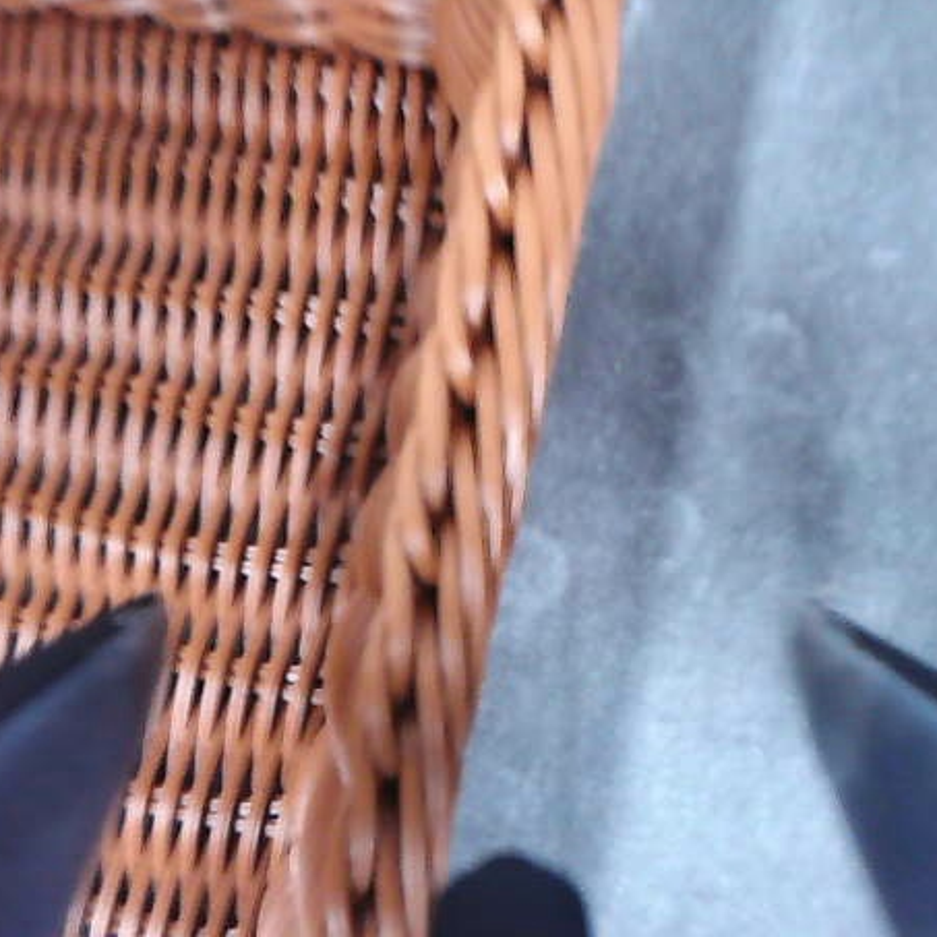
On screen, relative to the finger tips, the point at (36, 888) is lower.
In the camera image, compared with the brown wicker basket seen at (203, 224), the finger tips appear lower.
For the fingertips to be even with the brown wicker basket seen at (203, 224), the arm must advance 6.0 centimeters.
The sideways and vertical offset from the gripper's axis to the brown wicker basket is 5.4 centimeters left and 4.7 centimeters up.
